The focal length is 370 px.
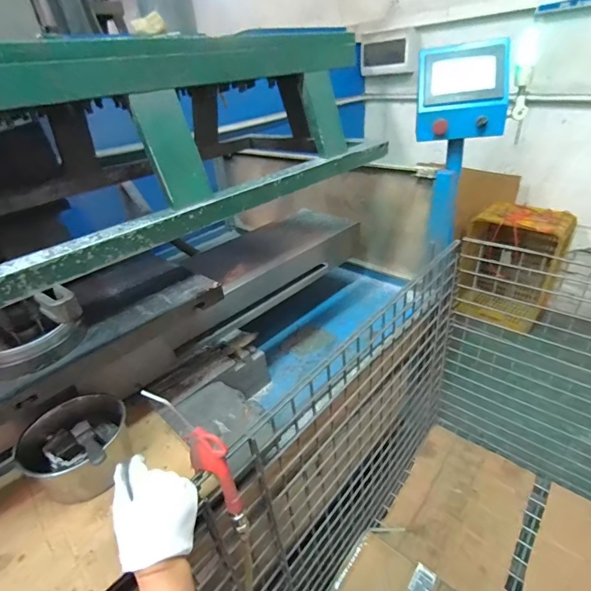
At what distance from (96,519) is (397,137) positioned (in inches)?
102.96

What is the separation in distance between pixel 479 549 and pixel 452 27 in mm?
2377

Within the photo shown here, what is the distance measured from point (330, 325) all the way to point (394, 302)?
30.1 centimetres

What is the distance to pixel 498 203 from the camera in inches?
78.79

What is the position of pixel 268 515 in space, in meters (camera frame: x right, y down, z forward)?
(-0.048, 0.390, 0.649)

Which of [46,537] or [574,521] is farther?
[574,521]

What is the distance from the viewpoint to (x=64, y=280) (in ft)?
1.48

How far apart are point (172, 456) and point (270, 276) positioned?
475 millimetres

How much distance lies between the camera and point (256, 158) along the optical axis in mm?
1477

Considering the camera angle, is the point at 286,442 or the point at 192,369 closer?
the point at 286,442

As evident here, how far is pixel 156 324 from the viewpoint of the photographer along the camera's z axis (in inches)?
26.13

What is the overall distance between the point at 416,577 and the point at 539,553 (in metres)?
0.36

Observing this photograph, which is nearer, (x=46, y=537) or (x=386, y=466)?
(x=46, y=537)

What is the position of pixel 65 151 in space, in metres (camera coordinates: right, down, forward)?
(-0.507, -0.318, 0.807)

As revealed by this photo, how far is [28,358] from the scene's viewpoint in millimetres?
548

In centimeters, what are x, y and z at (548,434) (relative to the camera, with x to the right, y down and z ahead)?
(87.9, 48.3, 127.0)

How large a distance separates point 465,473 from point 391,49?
227.0 cm

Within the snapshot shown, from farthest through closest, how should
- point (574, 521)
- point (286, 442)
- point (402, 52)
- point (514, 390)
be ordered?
point (402, 52)
point (514, 390)
point (574, 521)
point (286, 442)

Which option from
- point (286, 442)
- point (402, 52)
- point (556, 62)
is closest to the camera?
point (286, 442)

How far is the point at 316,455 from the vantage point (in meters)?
0.74

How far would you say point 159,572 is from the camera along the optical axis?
1.338ft

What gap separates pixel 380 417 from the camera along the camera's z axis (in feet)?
3.11

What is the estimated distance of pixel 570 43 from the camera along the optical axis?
5.273 ft
